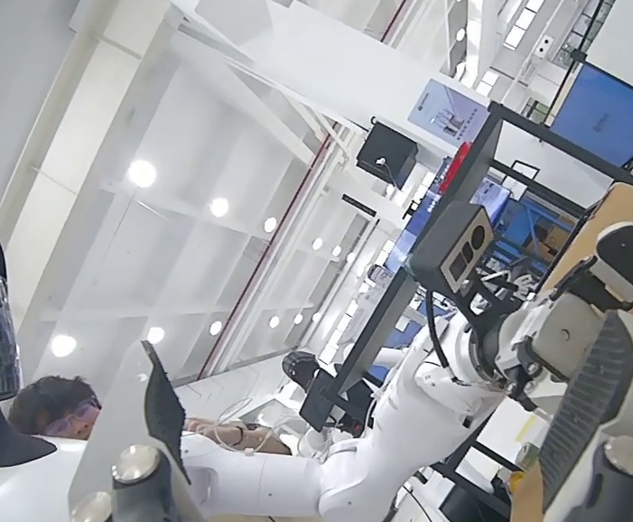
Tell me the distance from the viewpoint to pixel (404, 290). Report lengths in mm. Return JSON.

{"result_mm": 1036}

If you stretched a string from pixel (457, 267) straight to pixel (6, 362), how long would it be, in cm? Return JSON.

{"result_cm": 48.6}

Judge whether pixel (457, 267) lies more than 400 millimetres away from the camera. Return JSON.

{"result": false}

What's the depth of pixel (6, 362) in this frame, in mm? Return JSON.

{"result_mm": 510}

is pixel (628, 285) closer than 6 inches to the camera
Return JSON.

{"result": false}

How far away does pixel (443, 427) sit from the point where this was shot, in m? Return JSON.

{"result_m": 0.461}

